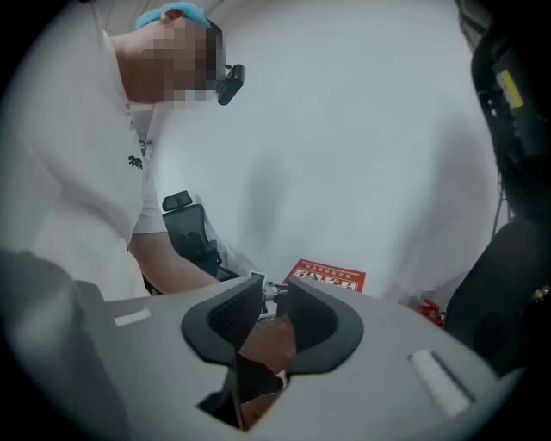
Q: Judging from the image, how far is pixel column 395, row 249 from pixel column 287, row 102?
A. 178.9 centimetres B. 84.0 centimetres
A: B. 84.0 centimetres
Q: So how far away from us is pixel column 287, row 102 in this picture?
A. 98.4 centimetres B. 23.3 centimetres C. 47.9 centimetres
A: C. 47.9 centimetres
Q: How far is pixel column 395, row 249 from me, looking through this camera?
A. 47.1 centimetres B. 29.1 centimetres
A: A. 47.1 centimetres
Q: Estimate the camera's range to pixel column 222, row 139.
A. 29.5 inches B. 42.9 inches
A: A. 29.5 inches
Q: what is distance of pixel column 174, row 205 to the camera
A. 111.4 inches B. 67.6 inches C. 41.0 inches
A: C. 41.0 inches
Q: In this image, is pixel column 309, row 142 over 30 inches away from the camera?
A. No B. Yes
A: A. No
